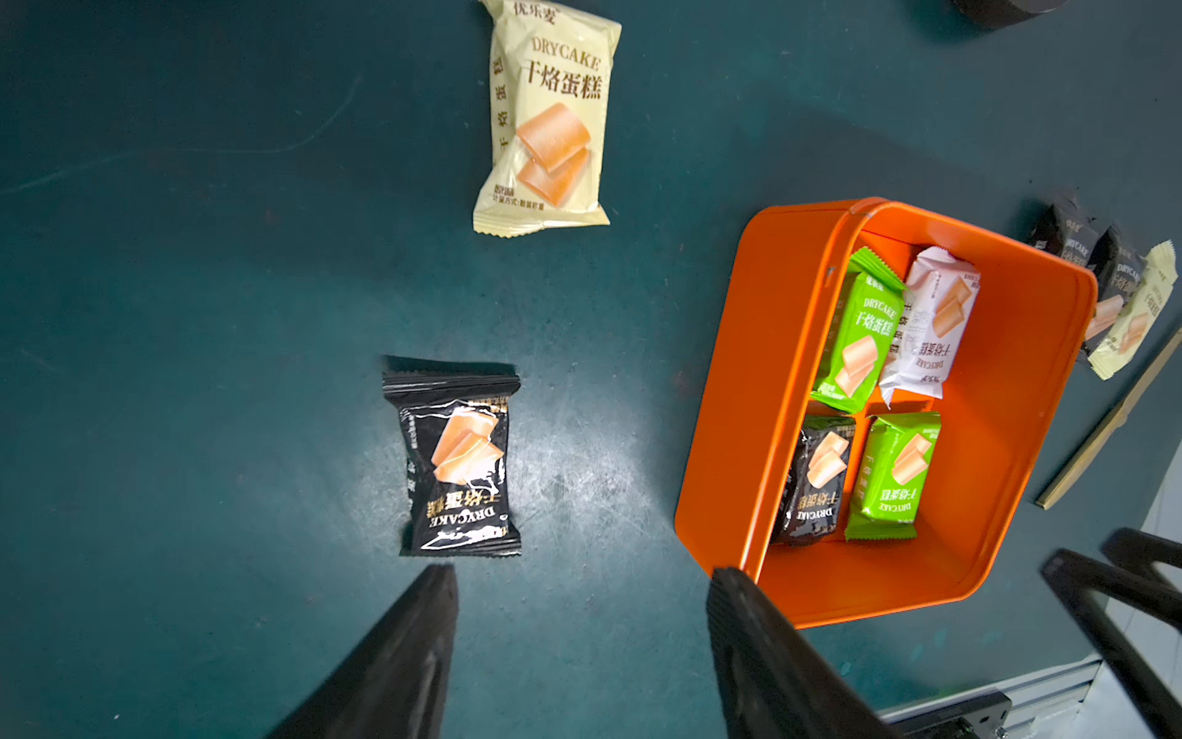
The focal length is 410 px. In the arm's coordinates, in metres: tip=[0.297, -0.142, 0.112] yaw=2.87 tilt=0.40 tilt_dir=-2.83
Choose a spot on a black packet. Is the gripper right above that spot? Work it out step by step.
Black packet: pixel (810, 504)
Spot straight below the gripper: (511, 423)
Gap right in the picture ~ 0.162 m
Gap up in the picture ~ -0.061 m
Picture right, in the arm's axes = (cos(yaw), sin(yaw)) = (cos(2.87), sin(2.87)) = (-0.963, 0.268)
Picture up, in the arm's axes = (-sin(yaw), cos(yaw)) = (-0.268, -0.963)
Move = gap right * picture right + gap up * picture up = 0.162 * (-0.963, 0.268) + (-0.061) * (-0.268, -0.963) = (-0.140, 0.102) m
New position = tip + move = (0.297, -0.142) + (-0.140, 0.102) = (0.157, -0.040) m
Length of the move = sqrt((-0.140)**2 + 0.102**2) = 0.173 m
Lined up (within 0.02 m)? 0.173 >= 0.02, so no
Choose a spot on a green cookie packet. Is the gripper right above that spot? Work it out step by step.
Green cookie packet: pixel (864, 324)
Spot straight below the gripper: (511, 423)
Gap right in the picture ~ 0.184 m
Gap up in the picture ~ 0.035 m
Picture right, in the arm's axes = (cos(yaw), sin(yaw)) = (cos(2.87), sin(2.87)) = (-0.963, 0.268)
Picture up, in the arm's axes = (-sin(yaw), cos(yaw)) = (-0.268, -0.963)
Move = gap right * picture right + gap up * picture up = 0.184 * (-0.963, 0.268) + 0.035 * (-0.268, -0.963) = (-0.187, 0.016) m
New position = tip + move = (0.297, -0.142) + (-0.187, 0.016) = (0.110, -0.126) m
Length of the move = sqrt((-0.187)**2 + 0.016**2) = 0.188 m
Lined up (within 0.02 m)? 0.188 >= 0.02, so no
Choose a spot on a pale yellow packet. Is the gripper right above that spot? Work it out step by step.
Pale yellow packet: pixel (551, 52)
Spot straight below the gripper: (511, 423)
Gap right in the picture ~ 0.017 m
Gap up in the picture ~ 0.133 m
Picture right, in the arm's axes = (cos(yaw), sin(yaw)) = (cos(2.87), sin(2.87)) = (-0.963, 0.268)
Picture up, in the arm's axes = (-sin(yaw), cos(yaw)) = (-0.268, -0.963)
Move = gap right * picture right + gap up * picture up = 0.017 * (-0.963, 0.268) + 0.133 * (-0.268, -0.963) = (-0.052, -0.124) m
New position = tip + move = (0.297, -0.142) + (-0.052, -0.124) = (0.245, -0.266) m
Length of the move = sqrt((-0.052)**2 + (-0.124)**2) = 0.134 m
Lined up (within 0.02 m)? 0.134 >= 0.02, so no
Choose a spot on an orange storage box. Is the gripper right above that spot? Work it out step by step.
Orange storage box: pixel (835, 581)
Spot straight below the gripper: (511, 423)
Gap right in the picture ~ 0.171 m
Gap up in the picture ~ -0.099 m
Picture right, in the arm's axes = (cos(yaw), sin(yaw)) = (cos(2.87), sin(2.87)) = (-0.963, 0.268)
Picture up, in the arm's axes = (-sin(yaw), cos(yaw)) = (-0.268, -0.963)
Move = gap right * picture right + gap up * picture up = 0.171 * (-0.963, 0.268) + (-0.099) * (-0.268, -0.963) = (-0.138, 0.141) m
New position = tip + move = (0.297, -0.142) + (-0.138, 0.141) = (0.159, -0.001) m
Length of the move = sqrt((-0.138)**2 + 0.141**2) = 0.197 m
Lined up (within 0.02 m)? 0.197 >= 0.02, so no
